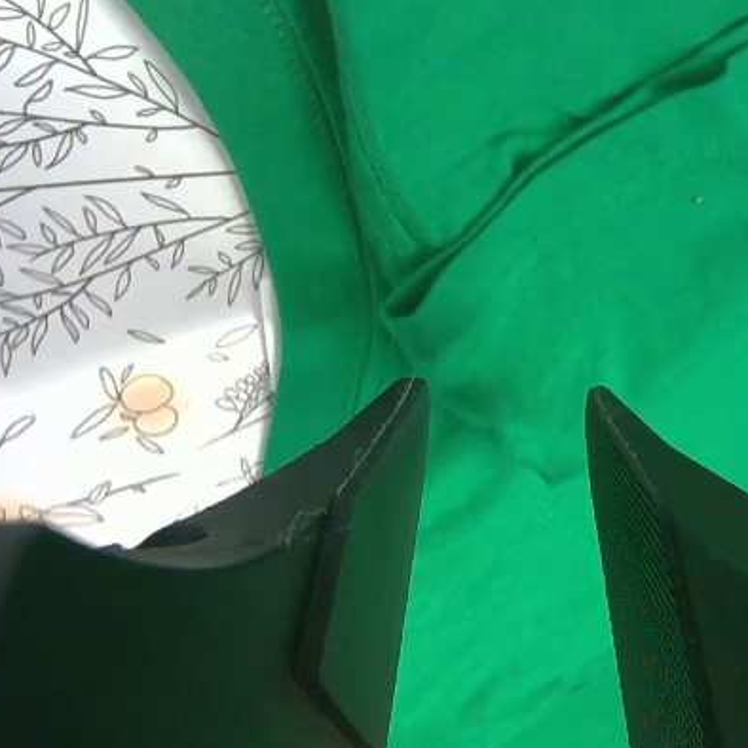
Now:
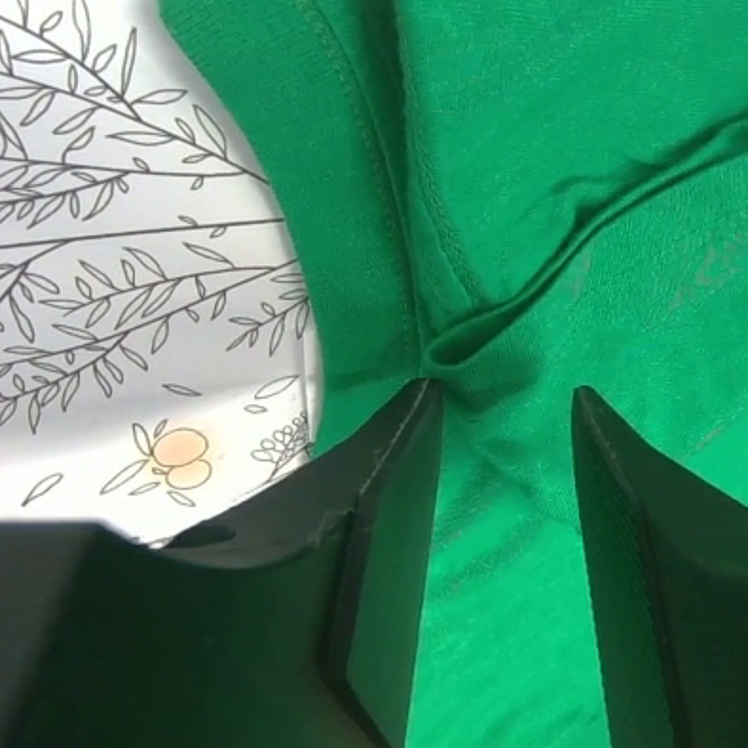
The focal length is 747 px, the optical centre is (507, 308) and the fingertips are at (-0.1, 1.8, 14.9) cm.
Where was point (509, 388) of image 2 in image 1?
[462, 334]
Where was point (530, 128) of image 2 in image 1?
[459, 78]
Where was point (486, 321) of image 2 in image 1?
[433, 268]
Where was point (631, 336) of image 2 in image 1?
[578, 284]
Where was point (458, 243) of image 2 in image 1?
[396, 187]
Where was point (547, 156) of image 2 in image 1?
[480, 107]
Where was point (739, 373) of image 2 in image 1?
[691, 318]
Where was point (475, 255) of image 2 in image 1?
[413, 198]
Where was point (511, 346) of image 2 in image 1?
[460, 291]
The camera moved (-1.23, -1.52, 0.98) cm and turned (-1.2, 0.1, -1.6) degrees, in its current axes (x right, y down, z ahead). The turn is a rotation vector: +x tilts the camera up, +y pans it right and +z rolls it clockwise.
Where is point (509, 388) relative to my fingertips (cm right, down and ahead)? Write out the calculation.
Same point in image 1: (462, 334)
Lens distortion: small
With the camera's turn undone = (462, 334) rotated by (1.2, -0.1, 1.6) degrees = (460, 317)
Shift in y = 317 - 388 = -71 px
Pixels from centre = 317 - 308 = 9 px
Depth = (focal length · move down - pixels from centre · move ahead) / shift = (747 · (-1.52) - 9 · 0.98) / (-71) = (-1135.44 - 8.82) / (-71) = -1144.26 / (-71) = 16.1 cm
Right of the camera = (x - centre x) · depth / focal length = (509 - 507) · 16.1 / 747 = 0.0 cm
Down from the camera = (y - centre y) · depth / focal length = (388 - 308) · 16.1 / 747 = 1.7 cm
From the fingertips = (right, down, depth) - fingertips = (0.0, 1.7, 16.1) - (-0.1, 1.8, 14.9) = (0.1, -0.1, 1.2) cm
Would the fingertips close on that exact spot? maybe
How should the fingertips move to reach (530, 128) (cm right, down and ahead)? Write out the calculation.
Same point in image 1: (459, 78)
Lens distortion: small
With the camera's turn undone = (459, 78) rotated by (1.2, -0.1, 1.6) degrees = (464, 59)
Shift in y = 59 - 128 = -69 px
Pixels from centre = 59 - 308 = -249 px
Depth = (focal length · move down - pixels from centre · move ahead) / shift = (747 · (-1.52) - (-249) · 0.98) / (-69) = (-1135.44 - (-244.02)) / (-69) = -891.42 / (-69) = 12.9 cm
Right of the camera = (x - centre x) · depth / focal length = (530 - 507) · 12.9 / 747 = 0.4 cm
Down from the camera = (y - centre y) · depth / focal length = (128 - 308) · 12.9 / 747 = -3.1 cm
From the fingertips = (right, down, depth) - fingertips = (0.4, -3.1, 12.9) - (-0.1, 1.8, 14.9) = (0.5, -4.9, -2.0) cm
Would the fingertips close on that exact spot? no
